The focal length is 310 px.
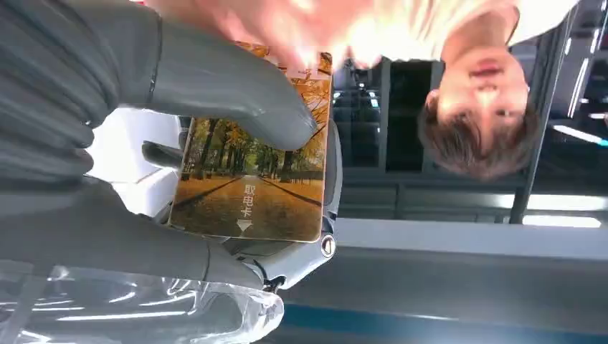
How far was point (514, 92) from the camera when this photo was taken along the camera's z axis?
22.04 inches

